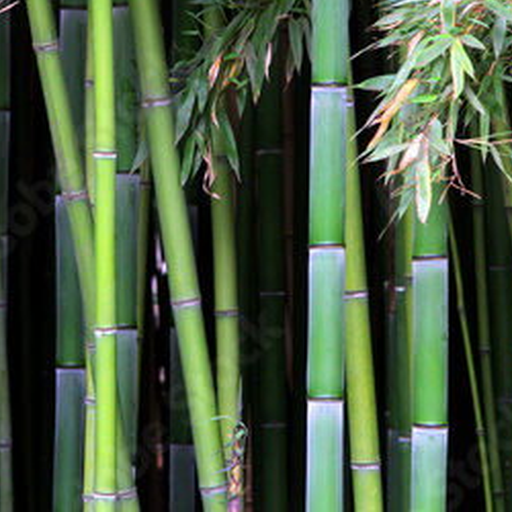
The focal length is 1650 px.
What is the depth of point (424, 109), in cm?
235.7
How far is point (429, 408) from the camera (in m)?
2.404
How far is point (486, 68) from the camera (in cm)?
242.1
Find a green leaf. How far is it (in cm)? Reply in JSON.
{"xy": [422, 185], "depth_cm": 226.1}
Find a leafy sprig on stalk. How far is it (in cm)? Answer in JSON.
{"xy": [457, 68], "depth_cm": 225.7}
